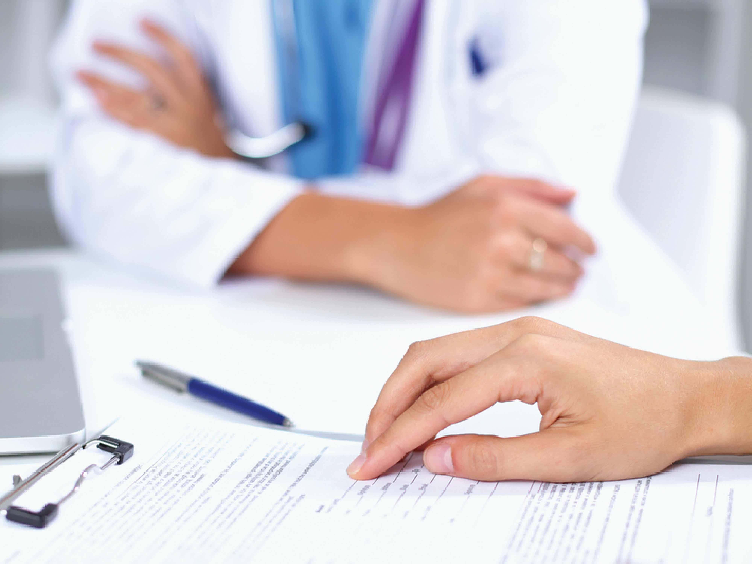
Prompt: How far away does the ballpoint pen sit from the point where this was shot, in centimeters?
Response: 77.1

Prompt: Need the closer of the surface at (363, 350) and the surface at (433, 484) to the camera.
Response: surface at (433, 484)

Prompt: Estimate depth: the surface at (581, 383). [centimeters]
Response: 66.0

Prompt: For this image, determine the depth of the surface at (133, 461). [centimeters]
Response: 68.9

